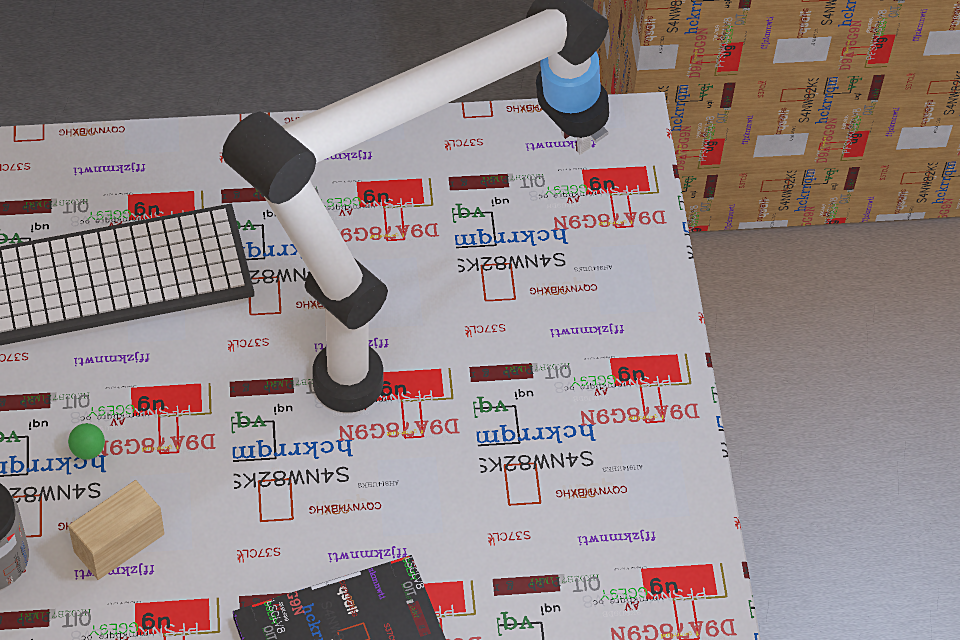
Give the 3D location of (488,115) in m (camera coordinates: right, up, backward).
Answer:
(0.010, 0.250, -2.950)

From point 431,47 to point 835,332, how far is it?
88.6cm

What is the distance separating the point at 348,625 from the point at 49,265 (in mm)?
579

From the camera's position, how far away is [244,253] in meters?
2.808

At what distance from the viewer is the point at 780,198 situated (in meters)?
3.976

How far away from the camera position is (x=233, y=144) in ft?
7.401

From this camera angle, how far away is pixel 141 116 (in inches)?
162.69

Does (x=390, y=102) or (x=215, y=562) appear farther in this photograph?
(x=215, y=562)

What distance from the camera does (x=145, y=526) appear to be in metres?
2.568

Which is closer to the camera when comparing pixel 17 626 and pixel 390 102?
pixel 390 102

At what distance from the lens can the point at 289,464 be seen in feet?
8.748

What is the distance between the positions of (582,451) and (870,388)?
50.88 inches

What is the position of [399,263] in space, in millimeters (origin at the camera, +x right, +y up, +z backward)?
(-94, 66, -2823)

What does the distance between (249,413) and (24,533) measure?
29.4 cm

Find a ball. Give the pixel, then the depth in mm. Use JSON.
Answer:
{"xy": [86, 441], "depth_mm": 2631}

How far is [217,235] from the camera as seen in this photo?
281.9 centimetres

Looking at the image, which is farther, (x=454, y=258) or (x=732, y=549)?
(x=454, y=258)

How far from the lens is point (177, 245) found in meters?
2.805
